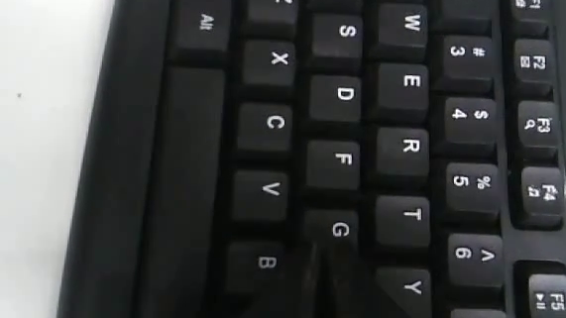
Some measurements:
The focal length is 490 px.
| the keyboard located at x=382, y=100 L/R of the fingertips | right |
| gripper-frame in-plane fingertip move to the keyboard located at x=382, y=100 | right: 1.7 centimetres / up: 4.3 centimetres |
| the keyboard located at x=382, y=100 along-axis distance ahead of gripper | 3.1 centimetres |
